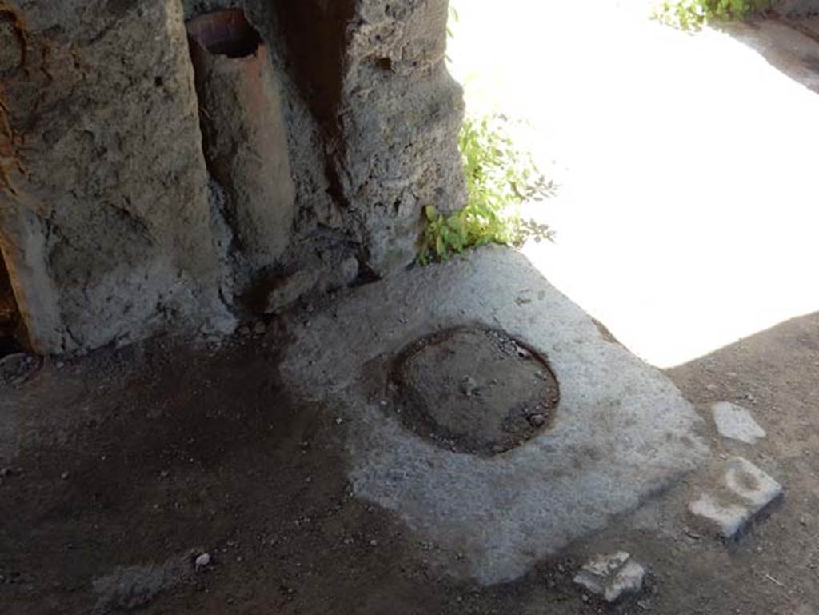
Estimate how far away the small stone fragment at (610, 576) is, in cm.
281.4
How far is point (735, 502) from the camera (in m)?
3.07
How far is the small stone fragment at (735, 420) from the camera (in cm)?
339.8
